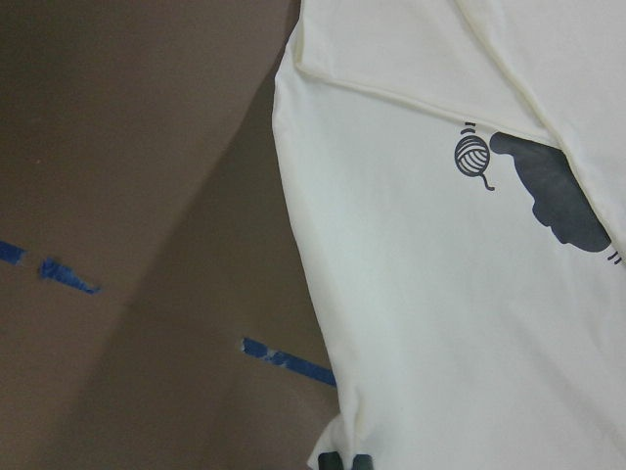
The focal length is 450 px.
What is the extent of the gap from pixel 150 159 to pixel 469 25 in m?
0.250

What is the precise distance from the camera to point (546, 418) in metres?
0.358

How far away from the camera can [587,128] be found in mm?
376

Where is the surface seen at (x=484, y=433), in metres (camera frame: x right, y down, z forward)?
(0.130, 0.148, 0.344)

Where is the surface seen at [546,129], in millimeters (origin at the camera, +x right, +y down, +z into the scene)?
(187, -87, 365)

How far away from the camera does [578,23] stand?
0.364m

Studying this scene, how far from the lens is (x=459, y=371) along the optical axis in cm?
34.1

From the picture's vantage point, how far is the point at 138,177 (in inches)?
11.28

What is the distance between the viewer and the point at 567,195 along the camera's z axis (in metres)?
0.375

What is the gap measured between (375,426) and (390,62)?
0.825 ft

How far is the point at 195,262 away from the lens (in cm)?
29.9

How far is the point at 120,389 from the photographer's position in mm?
291

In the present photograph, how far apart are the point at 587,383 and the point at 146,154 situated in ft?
1.241

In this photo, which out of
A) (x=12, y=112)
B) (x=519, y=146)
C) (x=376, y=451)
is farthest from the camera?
(x=519, y=146)

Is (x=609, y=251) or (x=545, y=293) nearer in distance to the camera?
(x=545, y=293)

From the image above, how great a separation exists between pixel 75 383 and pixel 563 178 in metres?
0.391

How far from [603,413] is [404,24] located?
345 millimetres

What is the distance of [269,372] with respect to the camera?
316 mm

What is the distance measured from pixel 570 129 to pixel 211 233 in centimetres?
29.9

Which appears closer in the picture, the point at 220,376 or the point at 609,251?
the point at 220,376

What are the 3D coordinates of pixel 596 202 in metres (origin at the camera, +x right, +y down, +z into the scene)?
(0.239, -0.030, 0.383)

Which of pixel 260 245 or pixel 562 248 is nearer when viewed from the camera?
pixel 260 245

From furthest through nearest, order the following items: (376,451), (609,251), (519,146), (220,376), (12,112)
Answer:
1. (609,251)
2. (519,146)
3. (220,376)
4. (12,112)
5. (376,451)
